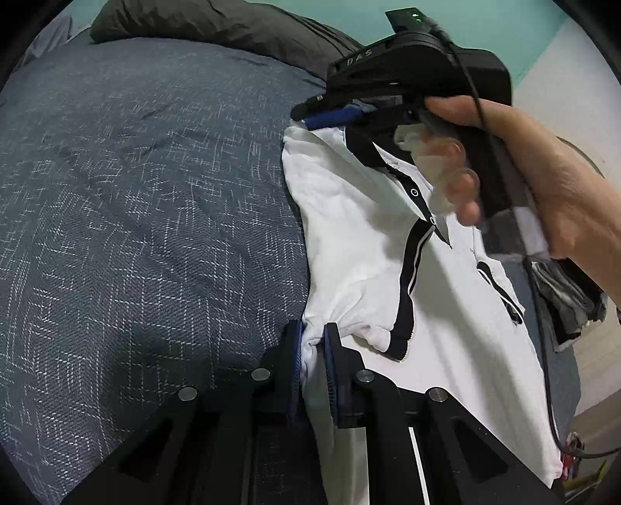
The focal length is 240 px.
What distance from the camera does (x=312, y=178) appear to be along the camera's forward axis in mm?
208

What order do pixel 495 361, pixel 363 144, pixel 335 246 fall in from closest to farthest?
pixel 335 246
pixel 495 361
pixel 363 144

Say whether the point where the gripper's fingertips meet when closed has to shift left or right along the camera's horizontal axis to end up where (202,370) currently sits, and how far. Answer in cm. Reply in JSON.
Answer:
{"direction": "left", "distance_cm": 5.2}

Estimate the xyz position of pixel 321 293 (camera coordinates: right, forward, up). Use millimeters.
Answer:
(7, 146, -18)

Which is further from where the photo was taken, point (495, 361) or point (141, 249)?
point (495, 361)

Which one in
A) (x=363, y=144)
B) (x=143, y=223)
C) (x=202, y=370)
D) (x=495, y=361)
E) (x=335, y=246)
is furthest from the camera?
(x=363, y=144)

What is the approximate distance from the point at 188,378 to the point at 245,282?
0.065m

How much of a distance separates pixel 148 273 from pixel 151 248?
1.7 cm

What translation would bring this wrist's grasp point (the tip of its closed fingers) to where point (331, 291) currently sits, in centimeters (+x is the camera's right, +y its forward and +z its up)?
(1.3, 1.8, 1.7)

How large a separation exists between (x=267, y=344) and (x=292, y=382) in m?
0.044

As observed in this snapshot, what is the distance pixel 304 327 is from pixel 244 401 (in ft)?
0.226

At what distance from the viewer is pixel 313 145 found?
0.234 meters

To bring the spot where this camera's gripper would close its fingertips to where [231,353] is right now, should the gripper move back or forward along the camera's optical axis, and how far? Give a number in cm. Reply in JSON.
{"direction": "back", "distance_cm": 2.1}

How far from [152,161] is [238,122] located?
4.81 inches

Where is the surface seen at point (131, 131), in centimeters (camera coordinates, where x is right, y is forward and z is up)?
(-18.3, 16.1, 13.5)

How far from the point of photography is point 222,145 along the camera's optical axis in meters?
0.197

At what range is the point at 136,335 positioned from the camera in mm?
88

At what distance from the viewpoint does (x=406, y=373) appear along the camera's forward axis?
0.152 meters

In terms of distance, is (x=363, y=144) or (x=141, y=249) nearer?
(x=141, y=249)

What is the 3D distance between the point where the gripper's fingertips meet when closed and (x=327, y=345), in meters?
0.022

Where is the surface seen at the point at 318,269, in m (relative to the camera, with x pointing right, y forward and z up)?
(0.004, 0.153, -0.004)

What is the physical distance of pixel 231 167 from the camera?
0.186 meters

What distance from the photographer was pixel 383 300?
16.5 centimetres

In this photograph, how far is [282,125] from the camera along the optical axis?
26.9 cm

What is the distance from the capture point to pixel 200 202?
5.96 inches
